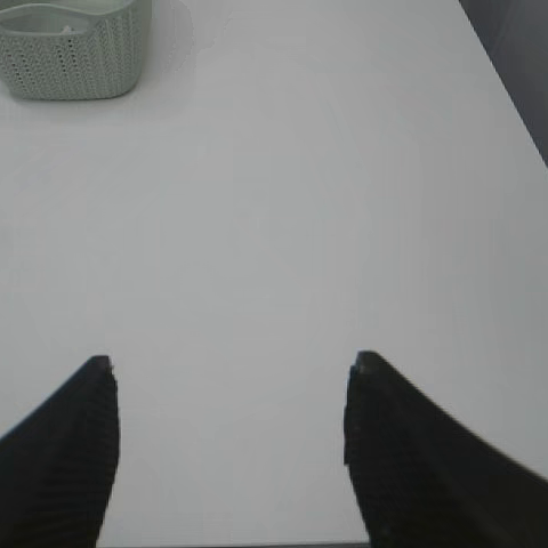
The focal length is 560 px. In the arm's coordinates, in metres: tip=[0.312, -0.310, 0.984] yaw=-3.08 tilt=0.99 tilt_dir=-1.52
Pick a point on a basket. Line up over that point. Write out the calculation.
Basket: pixel (54, 48)
Where the gripper would land: (212, 517)
Error right in the picture ≈ -0.134 m
Error up in the picture ≈ 0.352 m
Picture right, in the arm's axes = (cos(yaw), sin(yaw)) = (cos(-3.08), sin(-3.08)) = (-0.998, -0.062)
Picture up, in the arm's axes = (-sin(yaw), cos(yaw)) = (0.062, -0.998)
Move = error right × picture right + error up × picture up = -0.134 × (-0.998, -0.062) + 0.352 × (0.062, -0.998) = (0.156, -0.343) m
Goal = tip + move = (0.312, -0.310) + (0.156, -0.343) = (0.468, -0.653) m
Distance to move = √(0.156² + (-0.343)²) = 0.377 m
Already lined up (within 0.02 m)? 0.377 ≥ 0.02, so no
